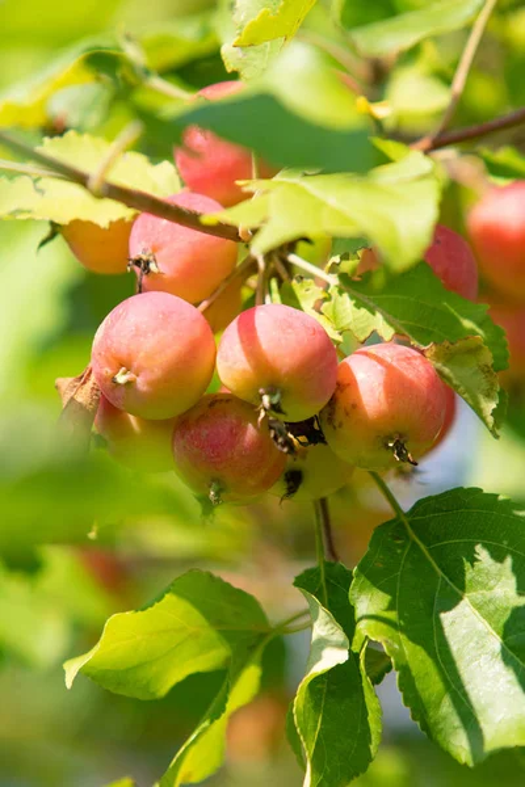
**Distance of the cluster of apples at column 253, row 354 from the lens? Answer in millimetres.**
409 mm.

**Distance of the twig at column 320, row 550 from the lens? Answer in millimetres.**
475 mm.

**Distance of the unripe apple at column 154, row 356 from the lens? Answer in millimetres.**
414 mm.

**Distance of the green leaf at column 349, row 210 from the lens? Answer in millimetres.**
369 mm.

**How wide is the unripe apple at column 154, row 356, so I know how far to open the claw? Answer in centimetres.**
3.5 cm.

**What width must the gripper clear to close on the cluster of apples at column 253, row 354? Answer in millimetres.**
116 mm.

